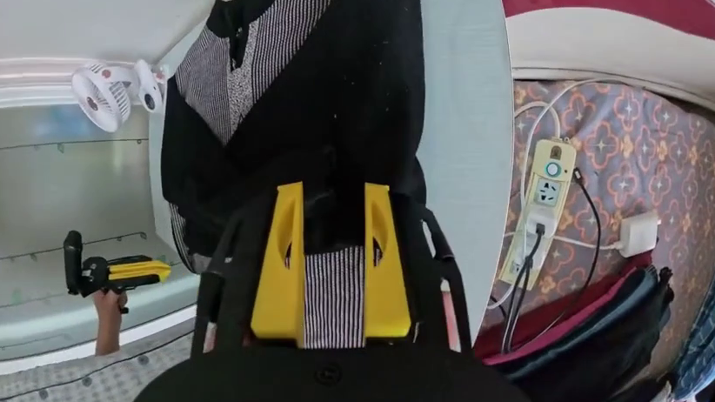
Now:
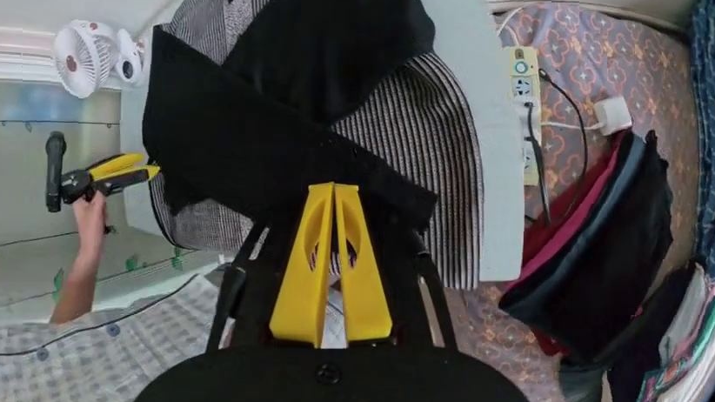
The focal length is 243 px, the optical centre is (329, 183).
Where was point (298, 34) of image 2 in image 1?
[289, 148]
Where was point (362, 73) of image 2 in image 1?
[341, 225]
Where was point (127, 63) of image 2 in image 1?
[148, 96]
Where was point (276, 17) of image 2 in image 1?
[270, 116]
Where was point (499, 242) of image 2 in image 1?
hidden
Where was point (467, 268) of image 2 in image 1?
hidden
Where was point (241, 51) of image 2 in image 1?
[240, 141]
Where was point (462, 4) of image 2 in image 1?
[476, 160]
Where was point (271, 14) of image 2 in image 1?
[266, 109]
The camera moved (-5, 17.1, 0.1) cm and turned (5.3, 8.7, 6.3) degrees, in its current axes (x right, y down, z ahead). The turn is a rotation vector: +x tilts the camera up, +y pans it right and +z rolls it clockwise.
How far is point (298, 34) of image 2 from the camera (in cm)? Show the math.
Match in image 1: (289, 148)
Lens distortion: too large to triangulate
Depth ~ 25.9 cm
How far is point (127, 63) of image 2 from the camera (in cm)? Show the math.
Match in image 1: (148, 96)
Lens distortion: too large to triangulate
Depth ~ 43.0 cm
